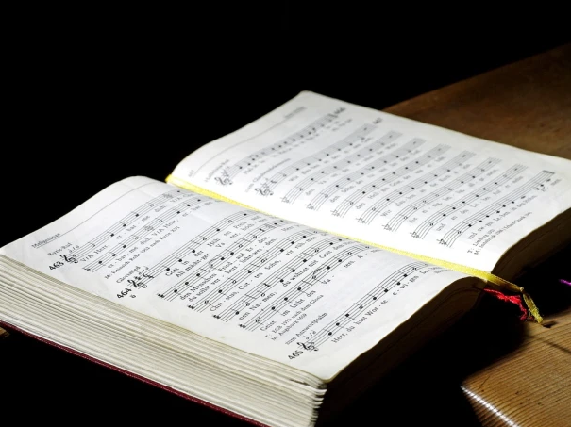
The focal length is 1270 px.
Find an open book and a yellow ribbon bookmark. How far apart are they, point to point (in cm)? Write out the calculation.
Open book: at (292, 257), depth ≈ 48.4 cm
Yellow ribbon bookmark: at (418, 257), depth ≈ 50.3 cm
Difference across the image ≈ 5.0 cm
Depth difference = 50.3 - 48.4 = 1.9 cm
Total distance = √(difference across the image² + depth difference²) = √(5.0² + 1.9²) = 5.3 cm
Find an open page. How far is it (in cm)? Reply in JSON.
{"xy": [234, 271], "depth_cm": 47.9}
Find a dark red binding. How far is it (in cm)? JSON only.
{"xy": [127, 372], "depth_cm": 45.2}
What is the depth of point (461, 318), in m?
0.477
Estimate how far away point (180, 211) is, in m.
0.519
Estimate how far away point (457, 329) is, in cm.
47.9
